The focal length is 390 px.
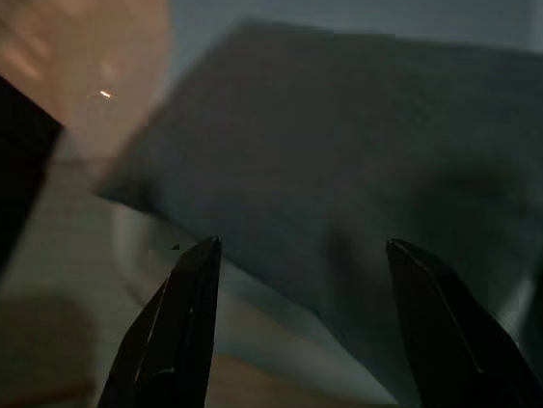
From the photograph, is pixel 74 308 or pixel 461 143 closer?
pixel 461 143

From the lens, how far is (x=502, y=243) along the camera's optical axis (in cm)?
22.8

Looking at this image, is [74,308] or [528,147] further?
[74,308]

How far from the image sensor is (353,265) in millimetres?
250

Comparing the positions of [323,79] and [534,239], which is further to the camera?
[323,79]

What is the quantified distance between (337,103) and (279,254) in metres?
0.12

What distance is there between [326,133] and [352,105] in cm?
2.8

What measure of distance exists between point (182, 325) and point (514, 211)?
222 mm

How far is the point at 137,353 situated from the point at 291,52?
31.7cm

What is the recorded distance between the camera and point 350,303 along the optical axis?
248 millimetres

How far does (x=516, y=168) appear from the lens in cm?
23.0

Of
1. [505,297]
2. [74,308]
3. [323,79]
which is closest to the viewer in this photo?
[505,297]

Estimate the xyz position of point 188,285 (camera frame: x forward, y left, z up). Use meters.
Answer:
(0.084, 0.018, -0.017)

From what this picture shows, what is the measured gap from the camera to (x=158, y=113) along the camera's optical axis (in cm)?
37.8

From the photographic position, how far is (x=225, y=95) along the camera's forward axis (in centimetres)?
34.5

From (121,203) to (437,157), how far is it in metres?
0.30

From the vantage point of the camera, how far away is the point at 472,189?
234mm

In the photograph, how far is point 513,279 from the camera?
22.7 cm

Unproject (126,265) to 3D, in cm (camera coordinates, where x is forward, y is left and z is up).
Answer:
(43.0, 15.9, -6.8)

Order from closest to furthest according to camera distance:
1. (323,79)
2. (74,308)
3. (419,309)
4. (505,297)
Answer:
(419,309)
(505,297)
(323,79)
(74,308)

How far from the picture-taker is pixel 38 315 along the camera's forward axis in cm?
93.2

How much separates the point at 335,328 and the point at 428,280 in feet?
0.60

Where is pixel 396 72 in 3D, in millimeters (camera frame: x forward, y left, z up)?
(281, -91, 95)
